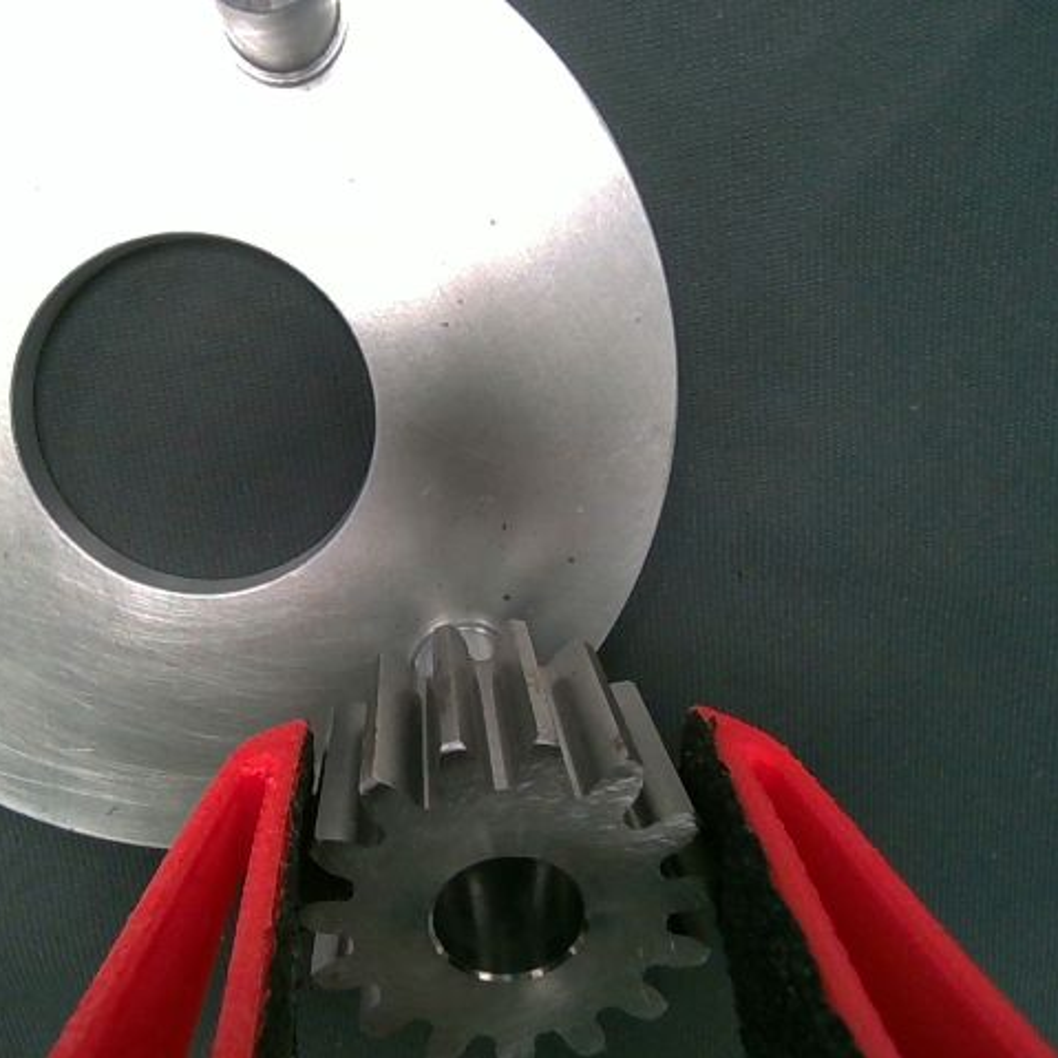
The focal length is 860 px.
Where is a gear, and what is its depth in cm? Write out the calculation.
Position in the image: (504, 800)
Endpoints: (316, 841), (690, 841)
Span in the image = 690 − 316 = 374 px
Actual span ≈ 3.5 cm
Distance from the camera = focal length × actual span / span in the image = 860 × 3.5 / 374 = 8.0 cm
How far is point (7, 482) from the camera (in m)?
0.121
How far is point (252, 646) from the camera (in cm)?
12.9
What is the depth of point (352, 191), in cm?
11.3
